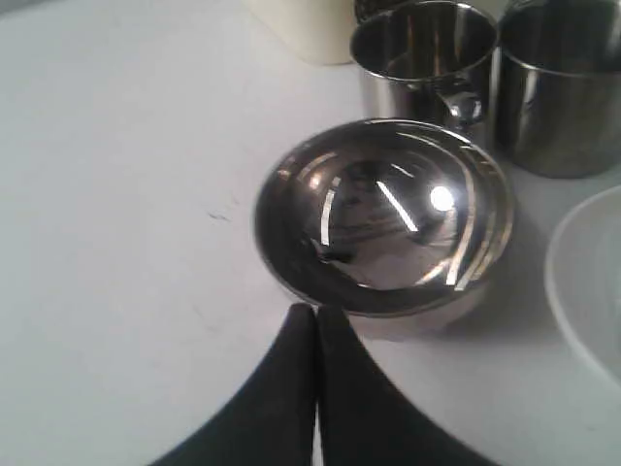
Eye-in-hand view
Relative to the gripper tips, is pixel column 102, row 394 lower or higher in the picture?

In the picture, pixel column 102, row 394 appears lower than the gripper tips.

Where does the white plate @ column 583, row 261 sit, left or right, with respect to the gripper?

For the white plate, it's right.

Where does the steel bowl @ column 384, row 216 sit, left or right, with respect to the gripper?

For the steel bowl, it's right.

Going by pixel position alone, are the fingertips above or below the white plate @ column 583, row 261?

In the picture, the fingertips are below the white plate @ column 583, row 261.

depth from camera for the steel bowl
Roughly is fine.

254 millimetres.

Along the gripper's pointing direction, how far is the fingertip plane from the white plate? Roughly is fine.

Looks like 113 millimetres.

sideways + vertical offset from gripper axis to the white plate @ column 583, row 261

Move 133 millimetres to the right and 35 millimetres down.

